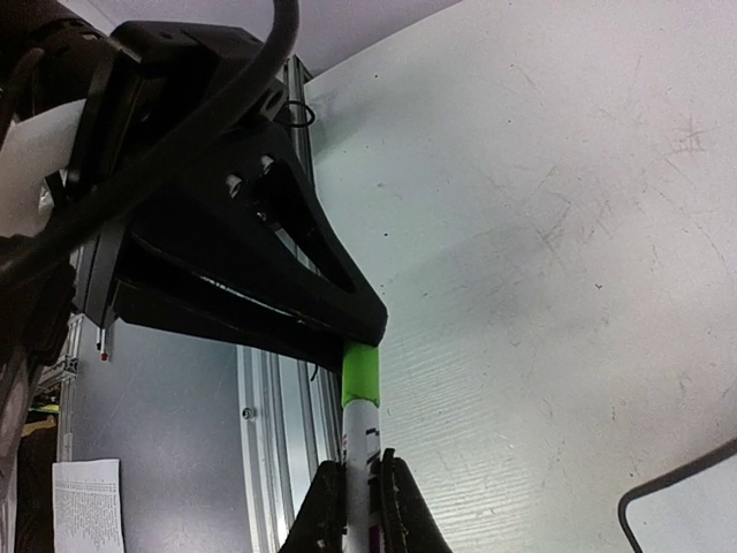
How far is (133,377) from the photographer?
453 mm

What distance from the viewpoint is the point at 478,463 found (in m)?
0.23

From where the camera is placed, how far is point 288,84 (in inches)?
19.52

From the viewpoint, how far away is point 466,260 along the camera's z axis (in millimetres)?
294

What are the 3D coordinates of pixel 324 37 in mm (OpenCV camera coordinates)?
(-51, -346, 489)

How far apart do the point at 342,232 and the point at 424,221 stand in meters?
0.08

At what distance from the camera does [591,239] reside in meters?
0.25

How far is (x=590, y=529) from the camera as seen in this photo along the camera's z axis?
0.589 ft

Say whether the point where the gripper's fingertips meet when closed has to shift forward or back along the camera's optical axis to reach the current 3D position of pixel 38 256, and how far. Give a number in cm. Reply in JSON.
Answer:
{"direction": "back", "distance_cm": 4.8}

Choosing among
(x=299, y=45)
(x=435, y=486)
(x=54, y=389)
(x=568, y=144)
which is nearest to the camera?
(x=435, y=486)

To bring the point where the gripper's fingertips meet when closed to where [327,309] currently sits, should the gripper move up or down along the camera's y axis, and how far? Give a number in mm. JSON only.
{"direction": "up", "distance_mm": 43}

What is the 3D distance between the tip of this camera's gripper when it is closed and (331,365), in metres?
0.04

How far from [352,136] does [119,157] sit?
0.36 meters

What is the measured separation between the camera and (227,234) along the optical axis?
9.1 centimetres

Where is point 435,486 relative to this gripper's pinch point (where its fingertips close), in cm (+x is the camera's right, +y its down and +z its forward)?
(4.9, 8.7, 14.6)

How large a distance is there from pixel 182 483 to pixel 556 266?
1.304 ft

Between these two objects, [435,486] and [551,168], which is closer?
[435,486]

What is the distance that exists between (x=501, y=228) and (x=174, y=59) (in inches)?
10.31

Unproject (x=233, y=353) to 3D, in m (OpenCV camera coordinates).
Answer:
(-0.124, 0.070, 0.370)

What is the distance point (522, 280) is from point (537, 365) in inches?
2.45

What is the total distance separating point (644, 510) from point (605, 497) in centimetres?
4.4

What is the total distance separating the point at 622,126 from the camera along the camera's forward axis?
0.860ft

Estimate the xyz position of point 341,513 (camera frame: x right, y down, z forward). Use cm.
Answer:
(-0.4, 5.1, 7.7)

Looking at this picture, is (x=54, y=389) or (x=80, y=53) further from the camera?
(x=54, y=389)

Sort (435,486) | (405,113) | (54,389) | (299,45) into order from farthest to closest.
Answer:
(54,389) > (299,45) > (405,113) > (435,486)

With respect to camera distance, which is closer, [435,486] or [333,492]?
[333,492]

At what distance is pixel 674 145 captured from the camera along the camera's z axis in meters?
0.23
